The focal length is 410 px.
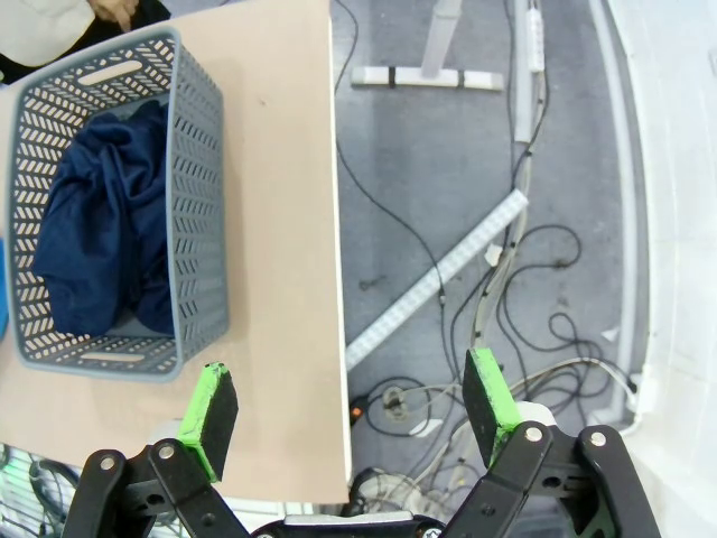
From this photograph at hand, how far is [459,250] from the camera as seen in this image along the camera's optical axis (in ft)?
4.13

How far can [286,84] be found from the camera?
42.0 cm

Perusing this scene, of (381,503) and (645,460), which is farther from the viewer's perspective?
(381,503)

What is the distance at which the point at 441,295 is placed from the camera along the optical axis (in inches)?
50.78

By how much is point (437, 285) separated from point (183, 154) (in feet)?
3.43

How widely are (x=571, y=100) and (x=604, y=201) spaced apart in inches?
14.77

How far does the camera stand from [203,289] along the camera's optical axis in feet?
1.16

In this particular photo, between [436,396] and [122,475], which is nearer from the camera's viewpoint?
[122,475]

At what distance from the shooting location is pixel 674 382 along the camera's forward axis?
0.95m

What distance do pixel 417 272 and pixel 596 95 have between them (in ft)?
3.07

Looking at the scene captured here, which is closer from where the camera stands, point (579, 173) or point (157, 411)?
point (157, 411)

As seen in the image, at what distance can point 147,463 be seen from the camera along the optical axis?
89 mm

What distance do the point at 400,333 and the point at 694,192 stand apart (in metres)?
1.02

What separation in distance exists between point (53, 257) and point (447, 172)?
1.13 m

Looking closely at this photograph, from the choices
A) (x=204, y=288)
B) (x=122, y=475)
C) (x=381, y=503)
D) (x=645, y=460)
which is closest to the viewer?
(x=122, y=475)

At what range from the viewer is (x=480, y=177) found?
1.24 metres

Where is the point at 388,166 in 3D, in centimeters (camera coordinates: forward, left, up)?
(125.6, -8.0, 33.8)

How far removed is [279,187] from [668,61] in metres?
1.24

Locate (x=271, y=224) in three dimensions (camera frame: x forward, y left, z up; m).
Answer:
(0.423, 0.097, 0.052)

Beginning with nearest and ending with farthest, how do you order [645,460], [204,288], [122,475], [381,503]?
1. [122,475]
2. [204,288]
3. [645,460]
4. [381,503]

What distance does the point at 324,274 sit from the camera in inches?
16.56

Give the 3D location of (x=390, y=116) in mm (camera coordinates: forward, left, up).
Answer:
(1252, -89, 510)

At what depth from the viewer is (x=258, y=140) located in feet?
1.39
